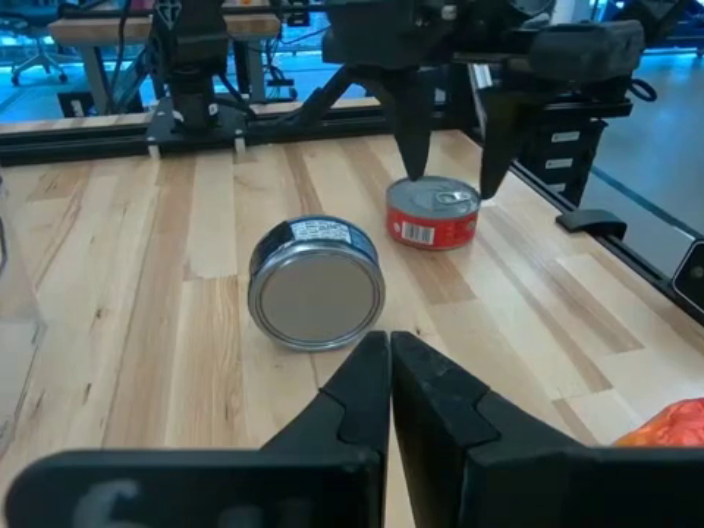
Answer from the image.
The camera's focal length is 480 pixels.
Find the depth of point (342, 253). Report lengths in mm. 271 millimeters
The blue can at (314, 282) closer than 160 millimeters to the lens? no
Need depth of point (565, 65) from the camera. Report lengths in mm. 210 millimeters
